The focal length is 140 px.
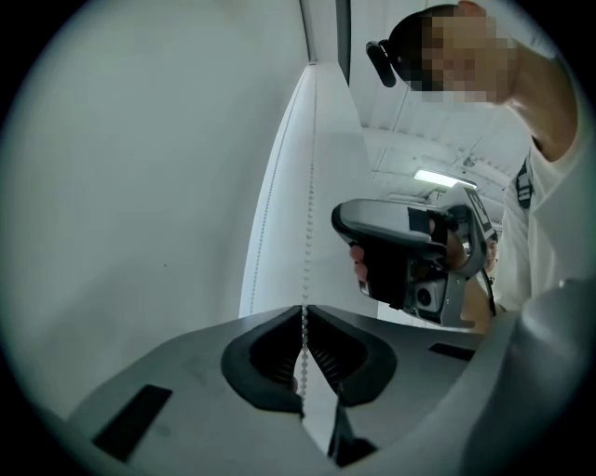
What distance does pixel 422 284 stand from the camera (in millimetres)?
108

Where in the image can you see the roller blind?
[140,186]

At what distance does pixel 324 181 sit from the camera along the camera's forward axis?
9.72 inches

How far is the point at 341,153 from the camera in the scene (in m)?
0.261

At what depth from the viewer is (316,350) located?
8.9 centimetres

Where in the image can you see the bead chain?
[309,232]

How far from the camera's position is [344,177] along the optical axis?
24.3 cm

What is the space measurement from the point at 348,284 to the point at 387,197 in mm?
2760

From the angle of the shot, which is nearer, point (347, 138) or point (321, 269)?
point (321, 269)

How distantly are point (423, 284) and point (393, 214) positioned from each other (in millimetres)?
79

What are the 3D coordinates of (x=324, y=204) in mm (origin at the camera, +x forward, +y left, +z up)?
(235, -44, 59)

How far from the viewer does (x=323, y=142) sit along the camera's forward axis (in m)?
0.278

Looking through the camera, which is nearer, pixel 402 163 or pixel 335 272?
pixel 335 272

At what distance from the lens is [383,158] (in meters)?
1.575

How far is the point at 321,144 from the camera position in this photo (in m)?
0.277

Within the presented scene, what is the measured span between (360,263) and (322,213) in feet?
0.381

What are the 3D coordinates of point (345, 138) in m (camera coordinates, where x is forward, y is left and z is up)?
(0.273, -0.105, 0.227)

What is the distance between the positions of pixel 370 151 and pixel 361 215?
6.517 ft

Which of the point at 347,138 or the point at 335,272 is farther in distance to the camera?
the point at 347,138
